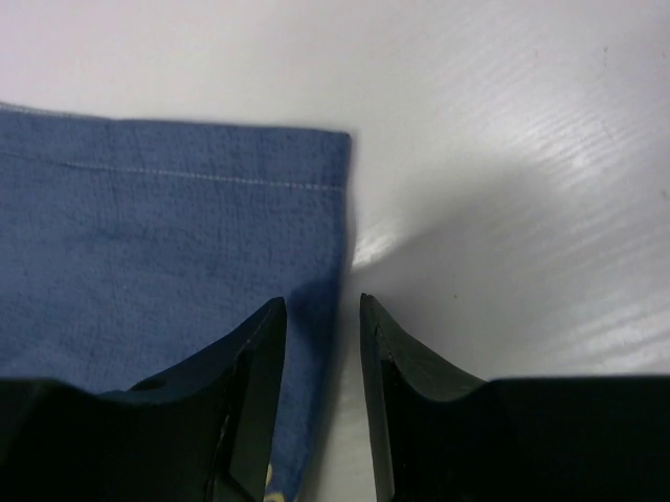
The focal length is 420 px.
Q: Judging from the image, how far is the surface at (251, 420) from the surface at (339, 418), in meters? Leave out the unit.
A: 0.078
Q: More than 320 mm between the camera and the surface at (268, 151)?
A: no
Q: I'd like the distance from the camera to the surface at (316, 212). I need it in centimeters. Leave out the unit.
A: 15.2
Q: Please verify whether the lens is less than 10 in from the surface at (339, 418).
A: yes
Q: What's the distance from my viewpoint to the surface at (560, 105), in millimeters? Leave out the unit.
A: 127
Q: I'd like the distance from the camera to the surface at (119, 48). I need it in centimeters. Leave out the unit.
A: 18.5
